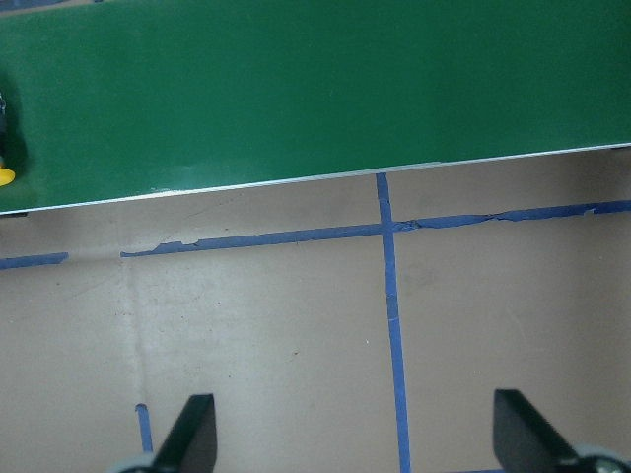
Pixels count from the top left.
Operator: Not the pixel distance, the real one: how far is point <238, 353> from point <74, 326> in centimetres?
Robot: Around 16 cm
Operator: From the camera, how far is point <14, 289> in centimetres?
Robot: Around 43 cm
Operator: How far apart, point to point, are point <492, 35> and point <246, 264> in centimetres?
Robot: Around 27 cm
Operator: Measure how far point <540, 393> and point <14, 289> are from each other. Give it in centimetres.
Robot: Around 50 cm
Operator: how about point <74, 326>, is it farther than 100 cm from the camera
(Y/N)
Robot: N
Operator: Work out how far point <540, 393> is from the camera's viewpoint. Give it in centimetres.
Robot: Around 42 cm
